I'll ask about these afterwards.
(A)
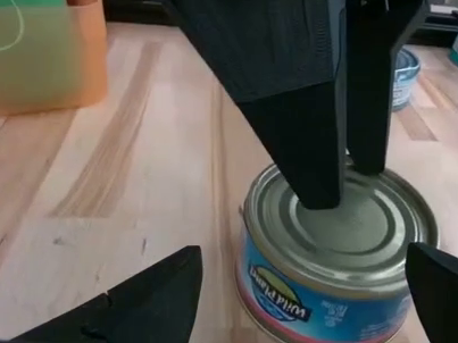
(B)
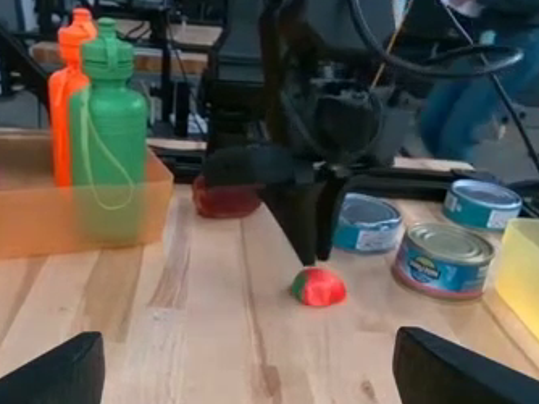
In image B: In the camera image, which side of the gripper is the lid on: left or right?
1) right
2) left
2
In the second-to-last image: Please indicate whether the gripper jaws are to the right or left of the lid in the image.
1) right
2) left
2
